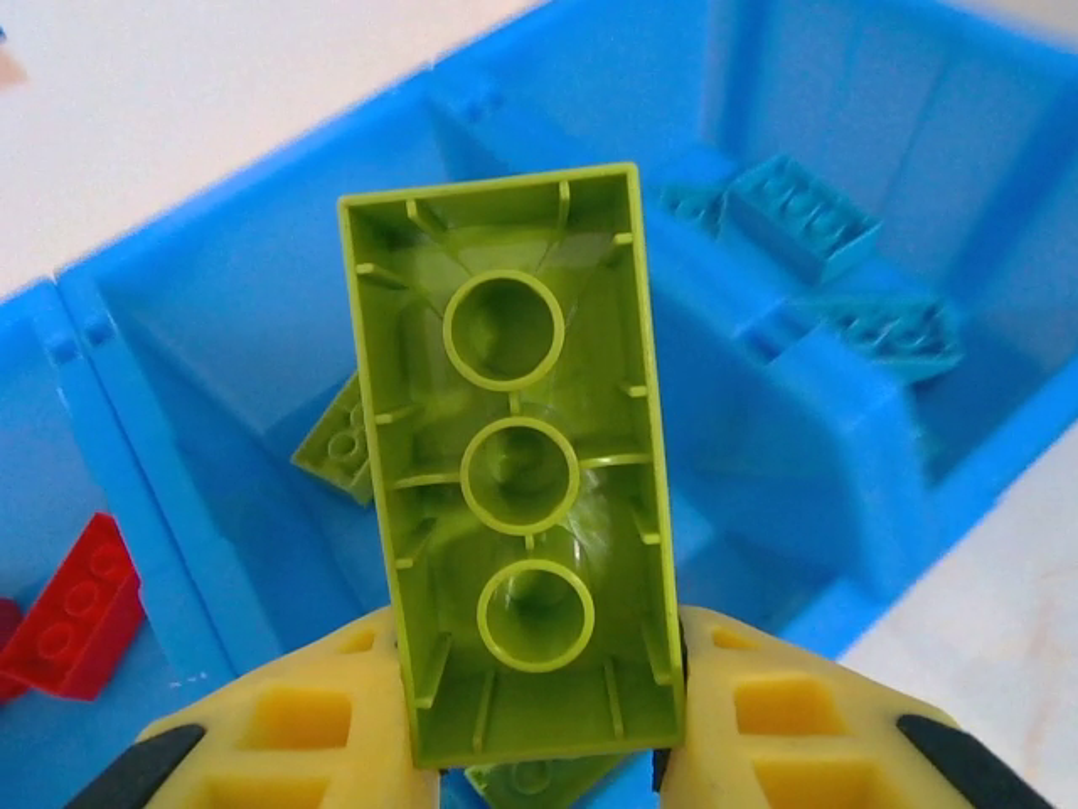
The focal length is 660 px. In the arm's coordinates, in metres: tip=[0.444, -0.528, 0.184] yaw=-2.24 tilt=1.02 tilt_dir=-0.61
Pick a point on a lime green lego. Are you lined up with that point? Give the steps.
Lime green lego: pixel (512, 455)
Going straight down, the gripper lands at: (550, 650)
Offset right in the picture ≈ -0.002 m
Offset up in the picture ≈ 0.019 m
Picture right, in the arm's axes = (cos(yaw), sin(yaw)) = (cos(-2.24), sin(-2.24)) = (-0.620, -0.784)
Picture up, in the arm's axes = (-sin(yaw), cos(yaw)) = (0.784, -0.620)
Move = offset right × picture right + offset up × picture up = -0.002 × (-0.620, -0.784) + 0.019 × (0.784, -0.620) = (0.016, -0.010) m
New position = tip + move = (0.444, -0.528) + (0.016, -0.010) = (0.460, -0.538) m
Distance to move = √(0.016² + (-0.010)²) = 0.019 m
Lined up (within 0.02 m)? 0.019 < 0.02, so yes
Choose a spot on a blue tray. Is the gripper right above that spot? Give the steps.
Blue tray: pixel (811, 487)
Going straight down, the gripper lands at: (550, 650)
Offset right in the picture ≈ 0.064 m
Offset up in the picture ≈ 0.057 m
Picture right, in the arm's axes = (cos(yaw), sin(yaw)) = (cos(-2.24), sin(-2.24)) = (-0.620, -0.784)
Picture up, in the arm's axes = (-sin(yaw), cos(yaw)) = (0.784, -0.620)
Move = offset right × picture right + offset up × picture up = 0.064 × (-0.620, -0.784) + 0.057 × (0.784, -0.620) = (0.005, -0.086) m
New position = tip + move = (0.444, -0.528) + (0.005, -0.086) = (0.449, -0.614) m
Distance to move = √(0.005² + (-0.086)²) = 0.086 m
Lined up (within 0.02 m)? 0.086 ≥ 0.02, so no
